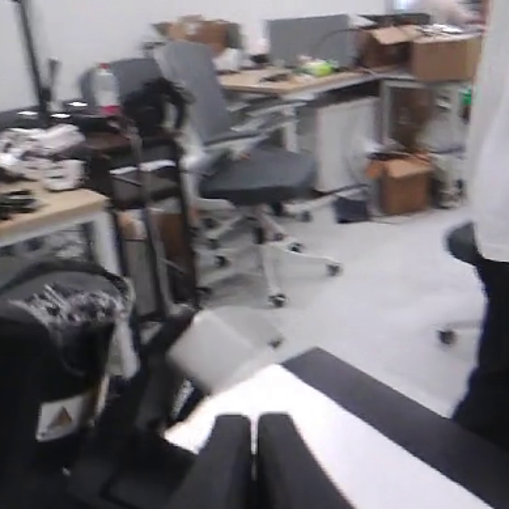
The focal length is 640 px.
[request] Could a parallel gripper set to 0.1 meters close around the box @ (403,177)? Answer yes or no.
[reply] No
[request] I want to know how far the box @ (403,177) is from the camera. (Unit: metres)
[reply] 3.2
